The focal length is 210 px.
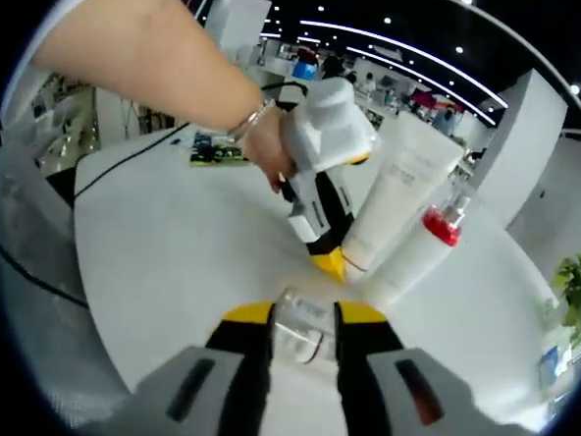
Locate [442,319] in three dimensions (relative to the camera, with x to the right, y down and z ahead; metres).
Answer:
(0.214, 0.150, 0.207)

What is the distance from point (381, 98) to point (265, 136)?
4.66m

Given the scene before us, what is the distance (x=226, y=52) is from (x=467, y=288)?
4671mm

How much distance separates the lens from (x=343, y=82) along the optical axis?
124mm

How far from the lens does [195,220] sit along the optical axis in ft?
0.79

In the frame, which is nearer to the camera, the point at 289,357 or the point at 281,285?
the point at 289,357

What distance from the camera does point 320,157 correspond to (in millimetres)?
152

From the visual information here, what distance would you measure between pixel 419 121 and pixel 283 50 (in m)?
5.58

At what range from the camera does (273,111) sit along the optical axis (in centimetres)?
17.1

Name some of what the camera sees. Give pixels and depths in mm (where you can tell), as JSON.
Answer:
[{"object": "black cable", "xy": [124, 160]}, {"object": "red pump cap", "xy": [442, 227], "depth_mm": 130}, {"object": "small clear container", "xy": [300, 337]}]

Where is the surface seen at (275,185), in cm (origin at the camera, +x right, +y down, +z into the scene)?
(-1.5, -3.2, 20.1)

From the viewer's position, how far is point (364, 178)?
0.45 metres

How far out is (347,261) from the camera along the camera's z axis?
21.0cm

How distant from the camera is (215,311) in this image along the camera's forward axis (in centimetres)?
16.8

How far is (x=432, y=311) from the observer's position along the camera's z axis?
8.50 inches

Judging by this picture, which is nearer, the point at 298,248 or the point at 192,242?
the point at 192,242

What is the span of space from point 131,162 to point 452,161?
0.46 meters

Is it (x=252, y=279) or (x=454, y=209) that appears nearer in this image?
(x=454, y=209)
